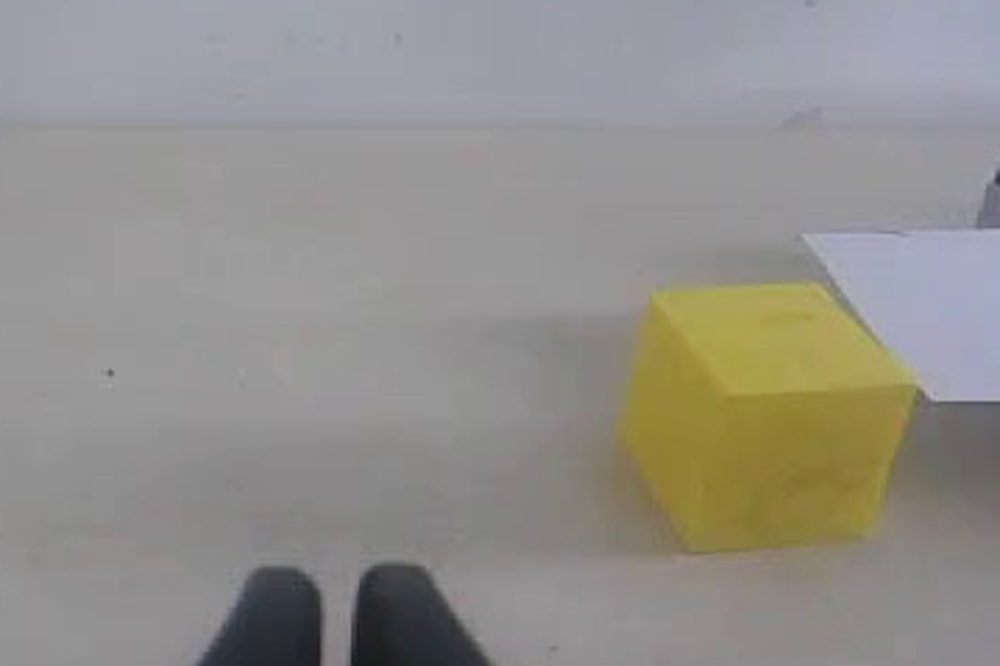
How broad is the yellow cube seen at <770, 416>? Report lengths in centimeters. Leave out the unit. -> 9
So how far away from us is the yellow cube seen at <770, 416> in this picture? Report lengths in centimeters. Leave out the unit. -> 39
